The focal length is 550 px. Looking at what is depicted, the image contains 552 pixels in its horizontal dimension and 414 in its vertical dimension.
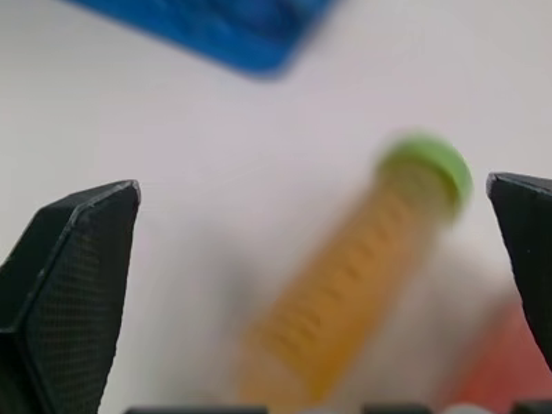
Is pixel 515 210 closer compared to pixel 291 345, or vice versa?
pixel 515 210

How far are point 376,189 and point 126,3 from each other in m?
0.144

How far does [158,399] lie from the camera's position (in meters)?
0.147

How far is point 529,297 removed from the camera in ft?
0.301

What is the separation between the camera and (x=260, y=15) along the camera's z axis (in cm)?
24.2

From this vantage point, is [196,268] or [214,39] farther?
[214,39]

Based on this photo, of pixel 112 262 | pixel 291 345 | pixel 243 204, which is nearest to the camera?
pixel 112 262

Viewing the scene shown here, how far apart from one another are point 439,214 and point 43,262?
135mm

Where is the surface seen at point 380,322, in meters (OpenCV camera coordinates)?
(0.030, 0.033, 0.159)

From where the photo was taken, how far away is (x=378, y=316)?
0.156 metres

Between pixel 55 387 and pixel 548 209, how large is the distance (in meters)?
0.075

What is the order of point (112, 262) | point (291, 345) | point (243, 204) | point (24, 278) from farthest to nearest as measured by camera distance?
point (243, 204) > point (291, 345) > point (112, 262) > point (24, 278)

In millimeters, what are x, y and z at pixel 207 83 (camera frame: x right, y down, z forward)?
(-28, -51, 227)

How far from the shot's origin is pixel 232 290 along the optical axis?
0.170m

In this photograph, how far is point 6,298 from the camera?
0.210ft

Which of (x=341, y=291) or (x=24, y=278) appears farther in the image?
(x=341, y=291)

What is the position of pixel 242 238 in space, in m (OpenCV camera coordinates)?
(-0.011, 0.010, 0.182)

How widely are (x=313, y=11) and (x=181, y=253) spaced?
0.503ft

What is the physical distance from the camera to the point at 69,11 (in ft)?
0.787

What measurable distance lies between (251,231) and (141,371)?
0.189 ft

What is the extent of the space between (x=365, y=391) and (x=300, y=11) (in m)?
0.170

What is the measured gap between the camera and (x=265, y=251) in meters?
0.181

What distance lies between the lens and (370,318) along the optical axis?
15.3cm
